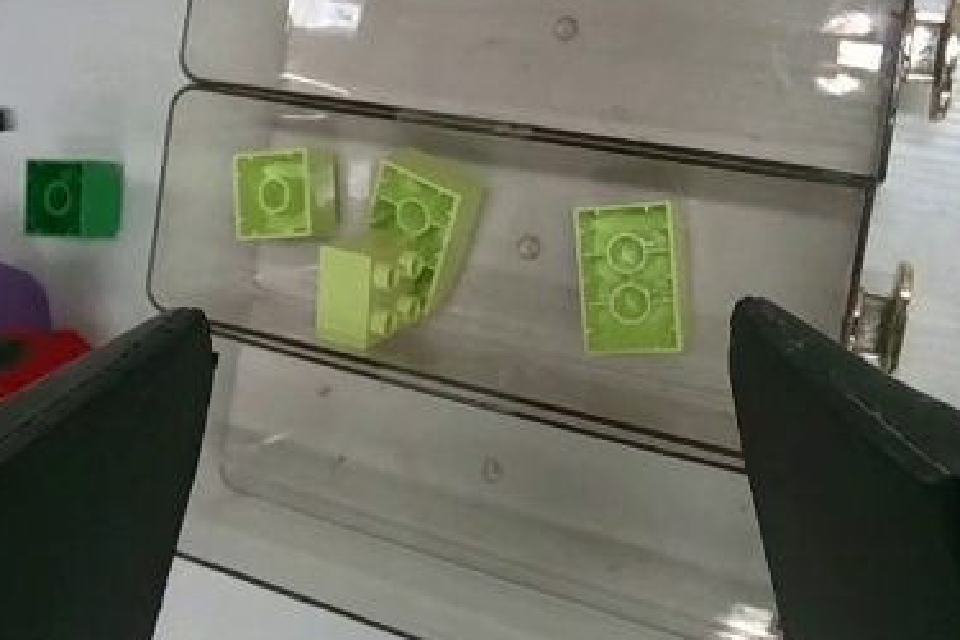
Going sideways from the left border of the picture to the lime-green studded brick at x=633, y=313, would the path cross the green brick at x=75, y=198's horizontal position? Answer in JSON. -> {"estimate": "yes"}
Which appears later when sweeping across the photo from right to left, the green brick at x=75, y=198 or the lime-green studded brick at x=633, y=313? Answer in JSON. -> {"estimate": "the green brick"}
